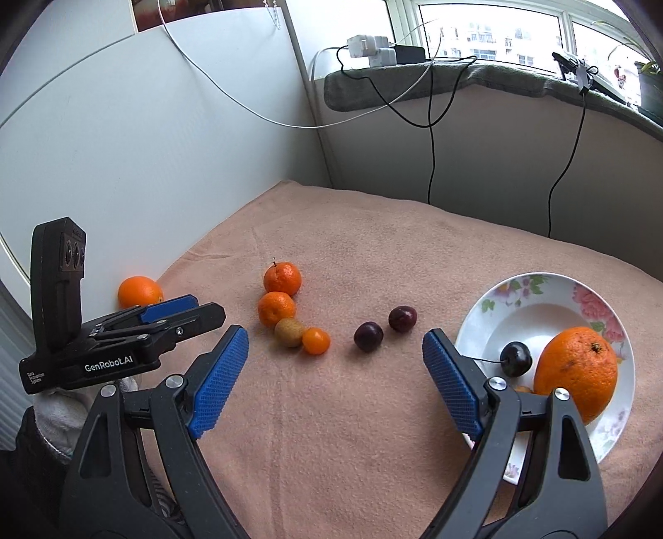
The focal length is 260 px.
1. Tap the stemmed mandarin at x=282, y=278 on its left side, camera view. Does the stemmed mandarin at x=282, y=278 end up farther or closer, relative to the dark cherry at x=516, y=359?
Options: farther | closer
closer
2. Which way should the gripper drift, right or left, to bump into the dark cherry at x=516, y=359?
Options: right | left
right
